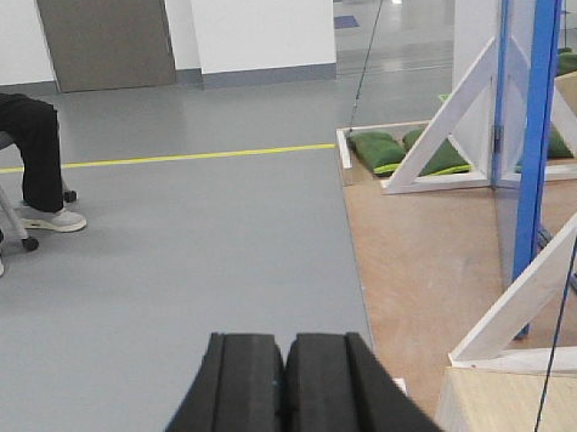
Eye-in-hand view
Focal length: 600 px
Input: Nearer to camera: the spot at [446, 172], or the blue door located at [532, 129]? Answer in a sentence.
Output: The nearer to the camera, of the spot at [446, 172] and the blue door located at [532, 129], is the blue door located at [532, 129].
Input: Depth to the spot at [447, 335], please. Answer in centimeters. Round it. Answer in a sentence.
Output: The distance from the camera to the spot at [447, 335] is 160 centimeters.
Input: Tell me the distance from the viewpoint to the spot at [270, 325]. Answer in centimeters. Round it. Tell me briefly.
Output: The spot at [270, 325] sits 174 centimeters from the camera.
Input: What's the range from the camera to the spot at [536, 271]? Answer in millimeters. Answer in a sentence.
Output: Measured from the camera, the spot at [536, 271] is 1327 millimeters away.
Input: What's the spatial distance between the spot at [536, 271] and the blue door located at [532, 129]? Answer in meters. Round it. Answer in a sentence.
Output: Measured in 3D, the distance from the spot at [536, 271] to the blue door located at [532, 129] is 0.31 meters.
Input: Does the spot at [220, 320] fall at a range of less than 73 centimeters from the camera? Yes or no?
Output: No
